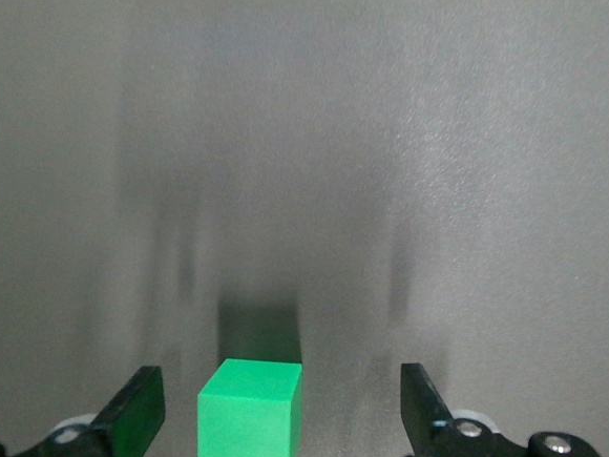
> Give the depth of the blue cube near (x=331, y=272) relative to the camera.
Not found
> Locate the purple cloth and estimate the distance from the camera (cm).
Can't see any purple cloth
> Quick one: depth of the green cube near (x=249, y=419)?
14.6 centimetres
